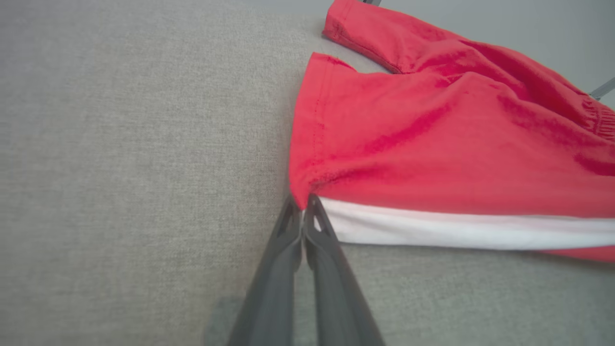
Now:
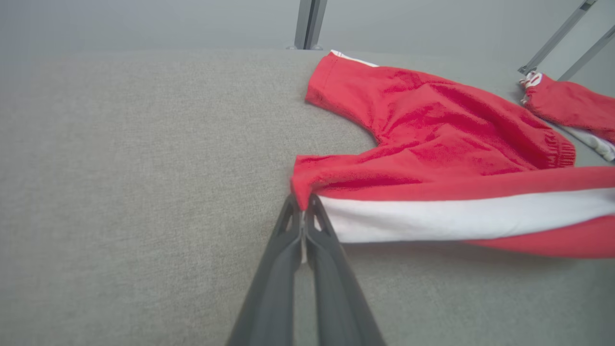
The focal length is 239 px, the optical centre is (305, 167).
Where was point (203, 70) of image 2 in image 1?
[235, 28]
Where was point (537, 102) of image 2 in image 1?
out of view
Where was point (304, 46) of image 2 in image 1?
hidden
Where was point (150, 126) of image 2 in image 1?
[145, 97]
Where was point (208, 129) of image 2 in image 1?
[229, 117]
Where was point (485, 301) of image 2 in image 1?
out of view
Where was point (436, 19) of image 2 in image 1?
[509, 22]
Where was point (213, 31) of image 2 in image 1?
out of view
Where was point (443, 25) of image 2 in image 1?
[515, 31]
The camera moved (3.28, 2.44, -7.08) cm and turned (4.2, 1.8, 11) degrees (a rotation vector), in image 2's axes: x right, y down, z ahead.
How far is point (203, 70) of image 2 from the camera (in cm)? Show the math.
In image 1: (235, 28)
Lens distortion: small
Without the rotation = (235, 28) rotated by (-4.2, -1.8, -11) degrees = (206, 65)
Shift in y = 65 - 70 = -5 px, too small to triangulate
Estimated depth ~ 27.8 cm
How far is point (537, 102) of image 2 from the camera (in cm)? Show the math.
In image 1: out of view, so can't triangulate
Estimated depth ~ 35.7 cm
